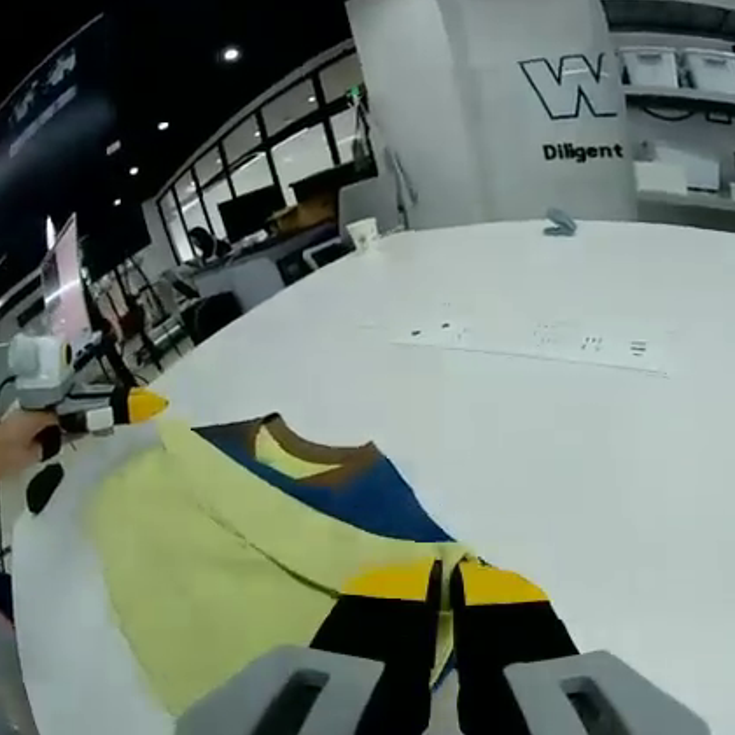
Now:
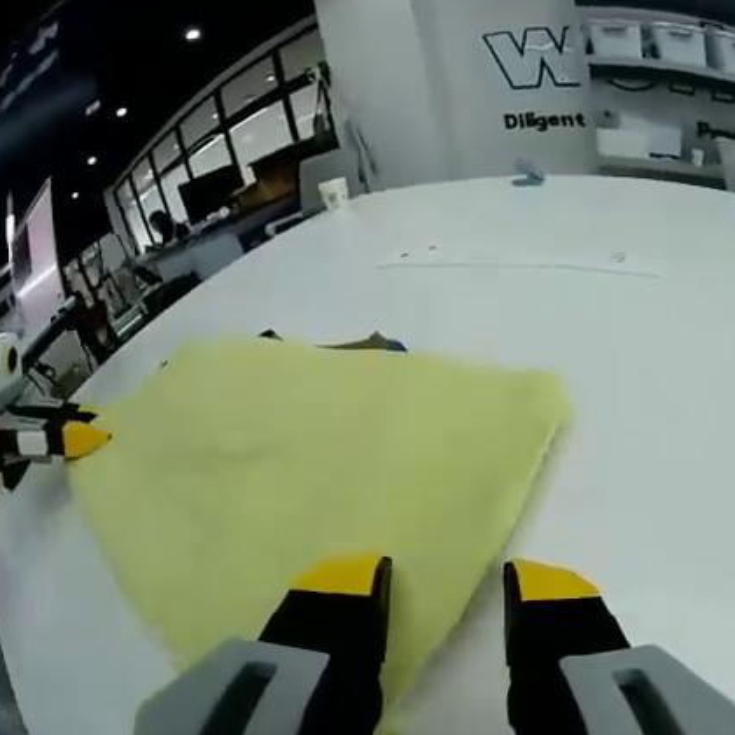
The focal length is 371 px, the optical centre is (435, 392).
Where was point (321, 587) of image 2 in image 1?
on the gripper
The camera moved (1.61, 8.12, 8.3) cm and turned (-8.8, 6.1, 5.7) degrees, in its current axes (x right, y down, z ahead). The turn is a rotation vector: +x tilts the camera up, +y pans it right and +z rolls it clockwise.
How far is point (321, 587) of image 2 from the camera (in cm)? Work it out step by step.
Same point in image 1: it moves with the camera, so can't triangulate
Estimated depth ≈ 8.2 cm
